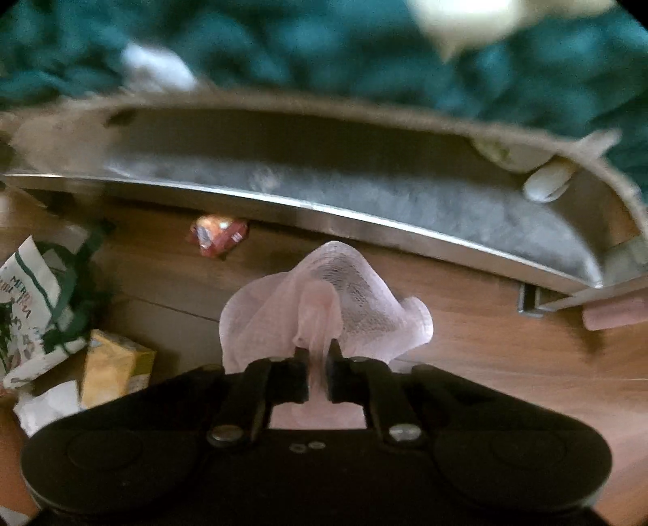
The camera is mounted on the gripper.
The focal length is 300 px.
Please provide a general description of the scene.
A dark two-jawed gripper holds a piece of thin pink fabric or netting above a wood-grain surface. Various small items lie to the left, including a white and green bag and a yellow box, with a small red and orange packet near the centre. Across the top, a curved grey metallic surface stands in front of a teal textured material.
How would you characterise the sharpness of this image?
The image is rather soft, with noticeable blur towards the upper part of the frame.
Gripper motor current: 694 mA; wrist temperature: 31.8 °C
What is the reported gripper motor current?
The reported gripper motor current is 694 mA.
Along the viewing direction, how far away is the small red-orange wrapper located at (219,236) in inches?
Roughly 9.5 inches.
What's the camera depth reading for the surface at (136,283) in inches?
Roughly 10.1 inches.
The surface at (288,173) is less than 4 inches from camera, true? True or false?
false
